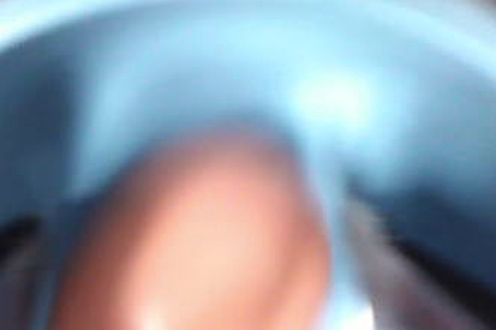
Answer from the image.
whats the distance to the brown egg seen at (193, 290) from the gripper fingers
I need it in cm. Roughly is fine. Around 3 cm to the brown egg seen at (193, 290).
